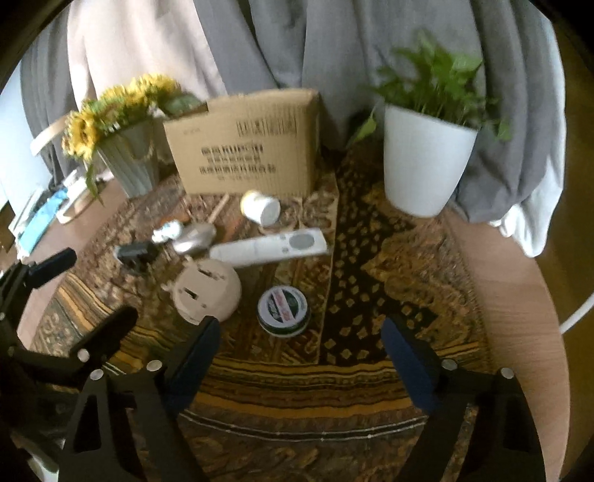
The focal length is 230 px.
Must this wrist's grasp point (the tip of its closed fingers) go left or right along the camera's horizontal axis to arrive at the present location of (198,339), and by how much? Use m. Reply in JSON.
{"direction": "left", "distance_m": 0.044}

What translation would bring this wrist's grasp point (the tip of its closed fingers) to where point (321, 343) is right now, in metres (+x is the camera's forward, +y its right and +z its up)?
(0.066, 0.018, -0.044)

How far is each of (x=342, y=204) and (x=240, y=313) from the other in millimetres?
218

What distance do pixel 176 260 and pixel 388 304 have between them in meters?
0.265

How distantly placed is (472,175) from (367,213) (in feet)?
0.667

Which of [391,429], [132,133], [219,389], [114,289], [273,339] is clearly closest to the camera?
[391,429]

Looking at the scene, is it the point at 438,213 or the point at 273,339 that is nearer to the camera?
the point at 273,339

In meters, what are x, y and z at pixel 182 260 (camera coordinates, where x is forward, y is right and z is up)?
(0.272, -0.155, -0.007)

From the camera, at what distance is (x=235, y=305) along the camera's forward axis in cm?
20.8

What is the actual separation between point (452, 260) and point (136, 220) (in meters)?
0.519

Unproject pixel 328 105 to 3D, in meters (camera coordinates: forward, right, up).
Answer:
(0.343, 0.049, 0.266)

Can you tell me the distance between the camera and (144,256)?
0.260 metres

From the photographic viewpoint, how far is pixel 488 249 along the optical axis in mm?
262

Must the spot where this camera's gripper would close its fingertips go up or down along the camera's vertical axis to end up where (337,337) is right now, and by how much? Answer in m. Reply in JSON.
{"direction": "down", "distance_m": 0.039}

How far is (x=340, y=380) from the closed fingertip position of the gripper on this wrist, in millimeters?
86

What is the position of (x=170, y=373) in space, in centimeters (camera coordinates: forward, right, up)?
(6.3, -4.6, -4.2)

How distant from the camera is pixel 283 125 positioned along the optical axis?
26.0 cm

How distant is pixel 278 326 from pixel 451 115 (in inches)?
12.89

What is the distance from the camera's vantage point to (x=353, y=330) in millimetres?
202

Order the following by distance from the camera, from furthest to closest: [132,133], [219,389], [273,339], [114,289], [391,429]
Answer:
[132,133] → [114,289] → [273,339] → [219,389] → [391,429]

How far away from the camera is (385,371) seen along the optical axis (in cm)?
17.1

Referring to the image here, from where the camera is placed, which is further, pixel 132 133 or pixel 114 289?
pixel 132 133

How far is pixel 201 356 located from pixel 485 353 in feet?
0.833

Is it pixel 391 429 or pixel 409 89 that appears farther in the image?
pixel 409 89

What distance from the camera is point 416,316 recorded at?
0.205 m

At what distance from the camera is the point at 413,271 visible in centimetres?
24.4

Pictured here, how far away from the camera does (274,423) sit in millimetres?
145
